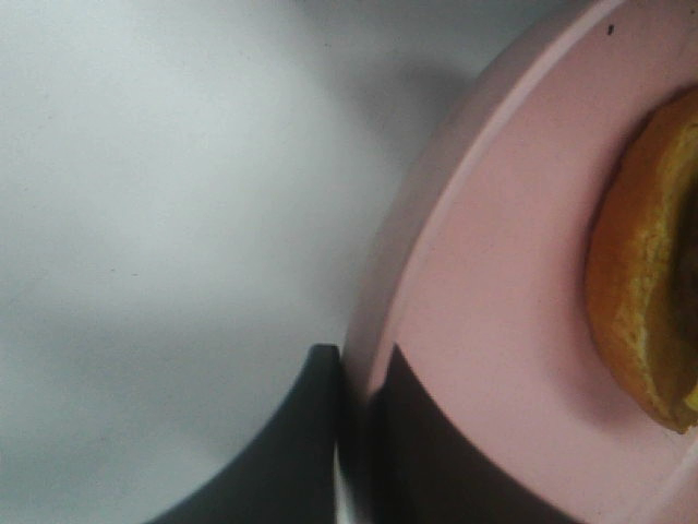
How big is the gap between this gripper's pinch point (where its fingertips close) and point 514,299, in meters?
0.047

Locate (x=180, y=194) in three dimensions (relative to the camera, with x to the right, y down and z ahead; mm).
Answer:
(-58, -16, 188)

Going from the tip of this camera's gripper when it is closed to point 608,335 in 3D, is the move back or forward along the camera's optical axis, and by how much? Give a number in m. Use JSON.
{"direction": "forward", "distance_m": 0.024}

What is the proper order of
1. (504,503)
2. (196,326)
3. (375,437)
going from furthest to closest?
(196,326) → (375,437) → (504,503)

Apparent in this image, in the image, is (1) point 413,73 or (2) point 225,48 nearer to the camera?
(2) point 225,48

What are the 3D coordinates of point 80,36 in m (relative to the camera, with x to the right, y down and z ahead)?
(-0.078, -0.059, 0.160)

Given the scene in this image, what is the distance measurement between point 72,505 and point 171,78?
0.157 meters

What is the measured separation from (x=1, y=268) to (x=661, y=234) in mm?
185

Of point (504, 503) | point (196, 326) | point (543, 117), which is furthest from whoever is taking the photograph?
point (196, 326)

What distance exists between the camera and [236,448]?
22.9cm

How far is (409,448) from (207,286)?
0.140 meters

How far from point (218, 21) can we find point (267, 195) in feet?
0.201

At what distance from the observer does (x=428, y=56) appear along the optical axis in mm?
222

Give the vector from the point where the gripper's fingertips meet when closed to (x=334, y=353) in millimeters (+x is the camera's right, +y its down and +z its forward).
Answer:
(-3, -8, -10)

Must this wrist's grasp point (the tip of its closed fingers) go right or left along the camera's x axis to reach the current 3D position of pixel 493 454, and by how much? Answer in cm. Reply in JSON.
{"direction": "right", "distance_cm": 3.7}

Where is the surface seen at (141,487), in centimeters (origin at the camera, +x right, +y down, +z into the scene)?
(-8.0, 9.5, 21.2)

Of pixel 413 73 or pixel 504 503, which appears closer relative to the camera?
pixel 504 503

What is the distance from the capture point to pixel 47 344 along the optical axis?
0.180 meters

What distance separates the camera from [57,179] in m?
0.168

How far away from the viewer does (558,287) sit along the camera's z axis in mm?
143

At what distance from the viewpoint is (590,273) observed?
0.478 feet

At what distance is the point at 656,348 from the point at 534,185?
54 millimetres

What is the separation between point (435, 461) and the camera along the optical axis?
74 mm

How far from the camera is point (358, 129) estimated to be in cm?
21.5

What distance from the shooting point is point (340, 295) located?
0.768ft

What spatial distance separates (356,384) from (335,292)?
13.2 cm
